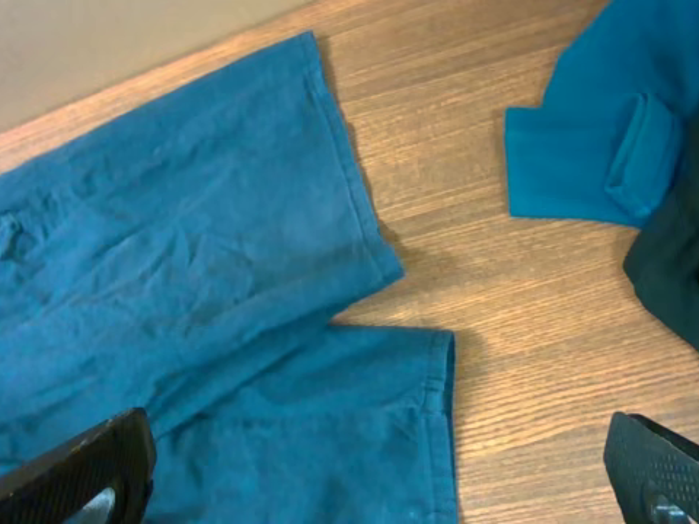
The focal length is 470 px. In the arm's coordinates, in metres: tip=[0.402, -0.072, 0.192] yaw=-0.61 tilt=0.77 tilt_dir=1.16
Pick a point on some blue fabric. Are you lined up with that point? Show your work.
Blue fabric: pixel (593, 146)
Spot straight below the gripper: (454, 425)
Gap right in the picture ≈ 0.096 m
Gap up in the picture ≈ 0.170 m
Picture right, in the arm's axes = (cos(yaw), sin(yaw)) = (cos(-0.61), sin(-0.61)) = (0.820, -0.573)
Picture up, in the arm's axes = (-sin(yaw), cos(yaw)) = (0.573, 0.820)
Move = gap right * picture right + gap up * picture up = 0.096 * (0.820, -0.573) + 0.170 * (0.573, 0.820) = (0.176, 0.084) m
New position = tip + move = (0.402, -0.072) + (0.176, 0.084) = (0.578, 0.012) m
Length of the move = sqrt(0.176^2 + 0.084^2) = 0.195 m
Lined up (within 0.02 m)? 0.195 >= 0.02, so no
